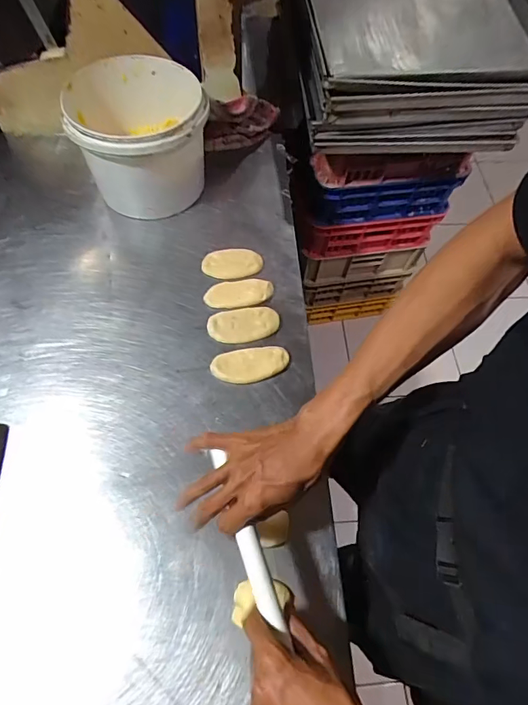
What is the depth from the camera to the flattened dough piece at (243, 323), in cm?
67.5
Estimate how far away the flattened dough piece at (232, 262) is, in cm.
73.1
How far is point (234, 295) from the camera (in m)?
0.695
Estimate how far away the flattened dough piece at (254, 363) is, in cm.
65.1
